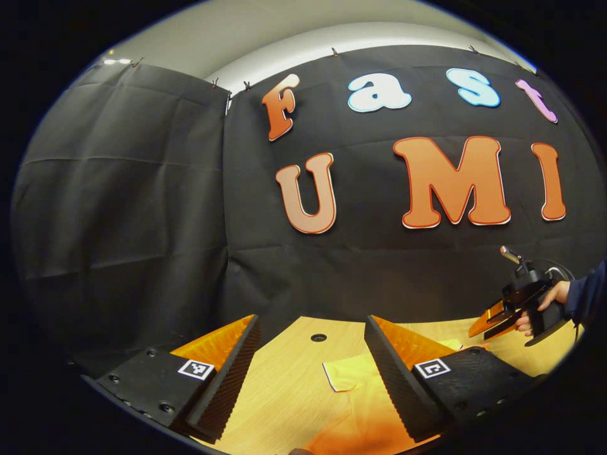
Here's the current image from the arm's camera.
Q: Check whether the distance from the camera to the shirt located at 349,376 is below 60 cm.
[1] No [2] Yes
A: [2] Yes
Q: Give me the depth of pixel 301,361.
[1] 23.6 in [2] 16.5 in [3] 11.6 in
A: [2] 16.5 in
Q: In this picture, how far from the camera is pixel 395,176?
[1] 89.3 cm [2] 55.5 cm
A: [2] 55.5 cm
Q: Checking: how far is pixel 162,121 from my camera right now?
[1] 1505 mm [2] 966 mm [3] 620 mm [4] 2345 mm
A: [3] 620 mm
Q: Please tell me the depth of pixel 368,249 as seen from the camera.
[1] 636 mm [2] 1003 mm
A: [1] 636 mm
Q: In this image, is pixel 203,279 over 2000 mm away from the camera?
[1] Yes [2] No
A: [2] No
